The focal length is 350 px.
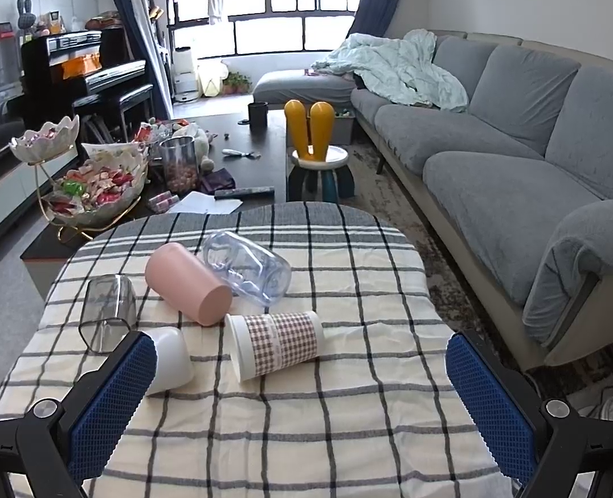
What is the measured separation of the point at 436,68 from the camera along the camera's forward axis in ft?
6.680

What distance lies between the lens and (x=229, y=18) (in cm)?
378.9

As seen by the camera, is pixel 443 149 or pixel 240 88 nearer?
pixel 443 149

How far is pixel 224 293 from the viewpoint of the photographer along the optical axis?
415 millimetres

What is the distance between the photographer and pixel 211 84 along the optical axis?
4.279 m

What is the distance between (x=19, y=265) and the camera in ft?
4.316

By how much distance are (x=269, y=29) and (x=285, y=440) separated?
15.859 feet

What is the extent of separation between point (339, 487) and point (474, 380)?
9.46 inches

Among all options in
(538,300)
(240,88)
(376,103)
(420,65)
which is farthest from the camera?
(240,88)

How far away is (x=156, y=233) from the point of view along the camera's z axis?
1.946 feet

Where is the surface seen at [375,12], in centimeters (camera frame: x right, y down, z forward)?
(67.6, -225.5, 276.4)

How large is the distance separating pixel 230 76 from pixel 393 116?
354.3 centimetres

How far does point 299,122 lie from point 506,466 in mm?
1467

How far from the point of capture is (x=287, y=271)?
17.37 inches

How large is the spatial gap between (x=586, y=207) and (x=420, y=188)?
2.868 ft

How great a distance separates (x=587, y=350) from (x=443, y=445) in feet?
1.949

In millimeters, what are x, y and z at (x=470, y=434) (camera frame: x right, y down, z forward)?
(162, 185, 286)

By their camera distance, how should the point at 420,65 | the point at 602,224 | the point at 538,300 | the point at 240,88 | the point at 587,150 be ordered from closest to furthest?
the point at 602,224 < the point at 538,300 < the point at 587,150 < the point at 420,65 < the point at 240,88

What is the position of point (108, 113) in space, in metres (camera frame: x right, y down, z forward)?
(-1.560, -1.056, 2.299)

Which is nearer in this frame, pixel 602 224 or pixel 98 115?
pixel 602 224

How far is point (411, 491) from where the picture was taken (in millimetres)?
246

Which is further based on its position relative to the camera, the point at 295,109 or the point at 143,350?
the point at 295,109

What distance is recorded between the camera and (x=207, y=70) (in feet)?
13.741
